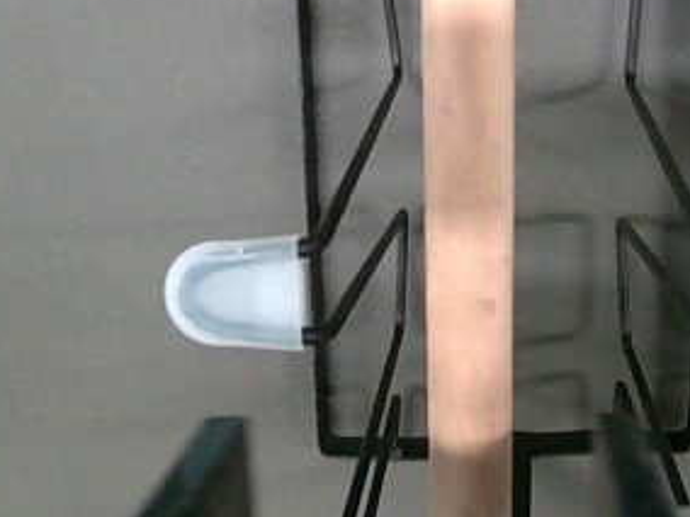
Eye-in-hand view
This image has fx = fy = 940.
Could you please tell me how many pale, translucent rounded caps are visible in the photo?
Just one
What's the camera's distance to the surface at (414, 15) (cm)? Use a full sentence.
The estimated depth of the surface at (414, 15) from the camera is 30.3 cm.
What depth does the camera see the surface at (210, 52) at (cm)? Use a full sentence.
Along the camera's viewing axis, the surface at (210, 52) is 31.9 cm out.
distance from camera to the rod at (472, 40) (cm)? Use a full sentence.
The distance between the camera and the rod at (472, 40) comes out to 12.9 cm.
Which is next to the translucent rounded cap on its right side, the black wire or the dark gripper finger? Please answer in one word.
Wire
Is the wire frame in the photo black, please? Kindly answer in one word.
Yes
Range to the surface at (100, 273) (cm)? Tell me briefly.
The surface at (100, 273) sits 35.2 cm from the camera.
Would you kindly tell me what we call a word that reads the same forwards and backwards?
A palindrome
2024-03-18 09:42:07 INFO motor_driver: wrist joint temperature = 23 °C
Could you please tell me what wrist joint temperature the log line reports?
23 °C
